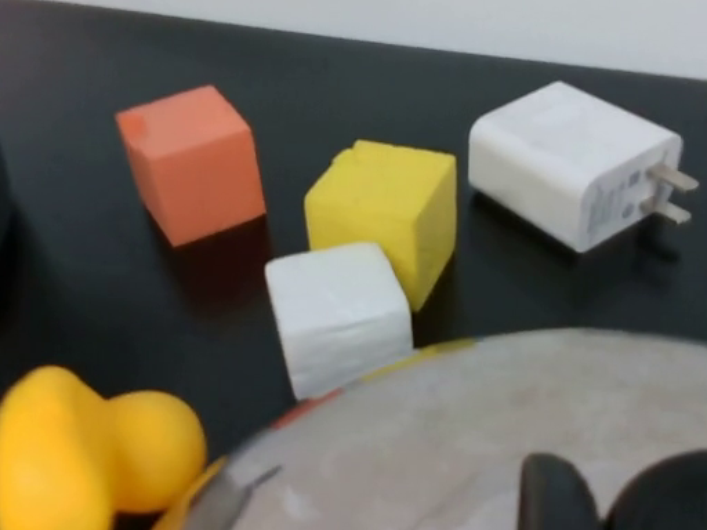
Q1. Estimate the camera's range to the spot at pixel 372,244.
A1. 23.1 cm.

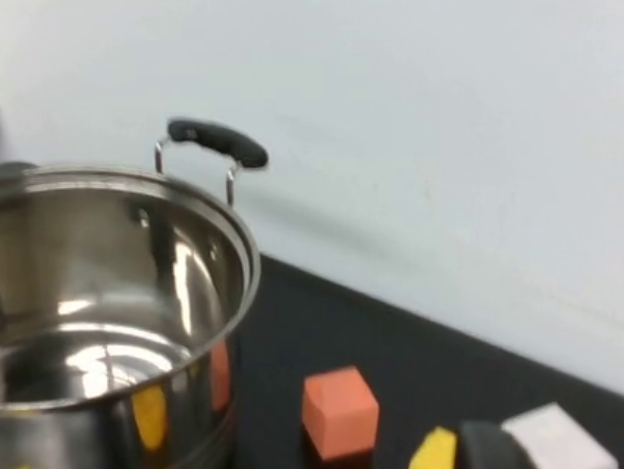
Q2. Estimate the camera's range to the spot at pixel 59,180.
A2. 57.0 cm.

